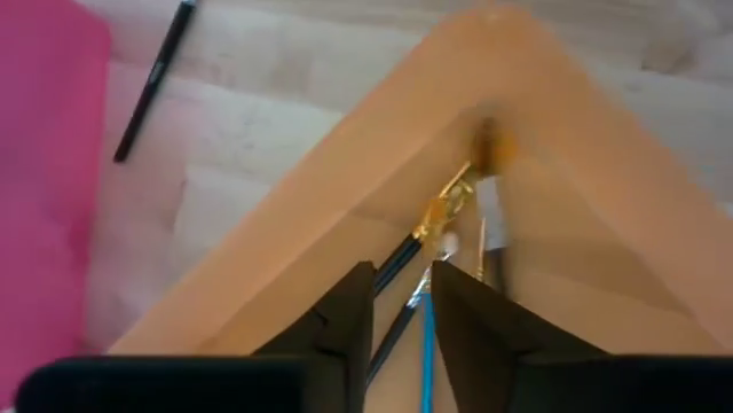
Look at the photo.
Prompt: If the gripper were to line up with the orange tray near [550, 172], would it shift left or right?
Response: right

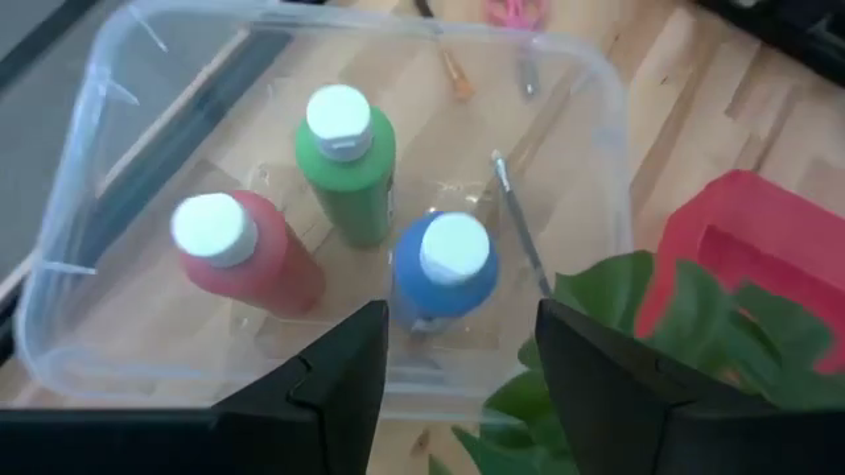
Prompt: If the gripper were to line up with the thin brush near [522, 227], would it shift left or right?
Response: right

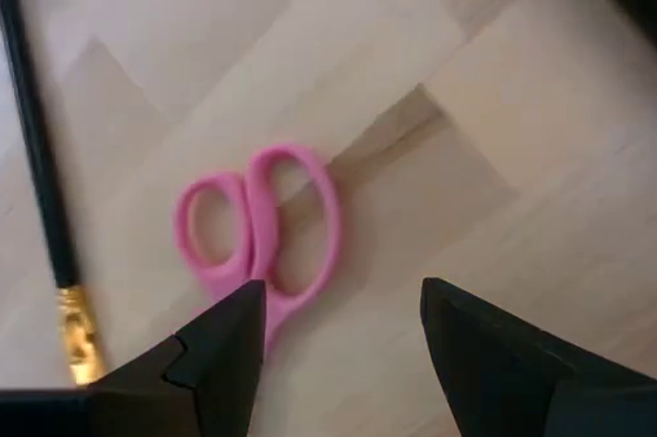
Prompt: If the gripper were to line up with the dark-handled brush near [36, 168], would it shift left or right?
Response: left

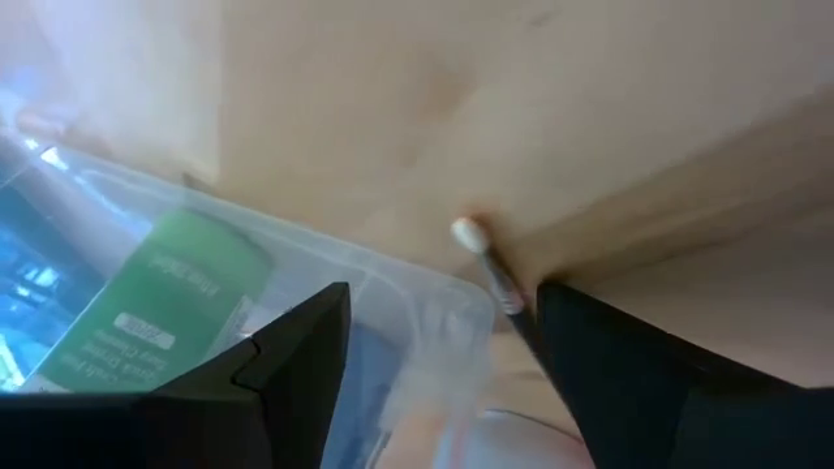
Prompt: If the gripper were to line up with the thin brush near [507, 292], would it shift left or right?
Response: right

